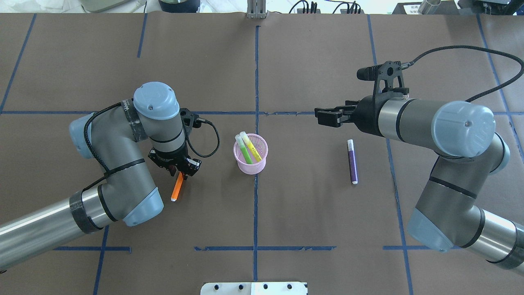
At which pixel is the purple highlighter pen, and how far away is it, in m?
(353, 164), 0.834 m
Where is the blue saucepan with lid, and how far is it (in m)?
(168, 6), 1.107 m
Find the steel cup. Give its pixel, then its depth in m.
(427, 7), 1.075 m
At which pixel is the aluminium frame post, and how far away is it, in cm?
(256, 9), 99.2 cm
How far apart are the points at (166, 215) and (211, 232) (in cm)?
13.5
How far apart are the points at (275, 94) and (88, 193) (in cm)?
59.9
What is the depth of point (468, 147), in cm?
38.6
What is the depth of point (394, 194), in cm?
81.5
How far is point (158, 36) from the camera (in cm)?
99.1
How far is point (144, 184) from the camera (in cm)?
53.0
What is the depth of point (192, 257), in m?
0.75
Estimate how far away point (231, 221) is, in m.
0.78
